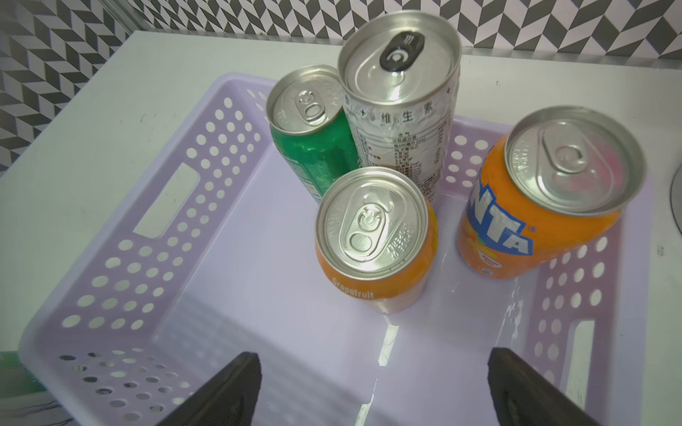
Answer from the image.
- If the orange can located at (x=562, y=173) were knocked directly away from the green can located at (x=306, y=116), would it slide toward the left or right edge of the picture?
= right
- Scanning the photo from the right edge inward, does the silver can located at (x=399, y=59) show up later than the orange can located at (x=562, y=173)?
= yes
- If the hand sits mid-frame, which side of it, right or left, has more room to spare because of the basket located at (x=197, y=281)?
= right
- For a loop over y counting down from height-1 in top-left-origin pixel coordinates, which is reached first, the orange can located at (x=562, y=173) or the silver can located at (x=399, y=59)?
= the orange can
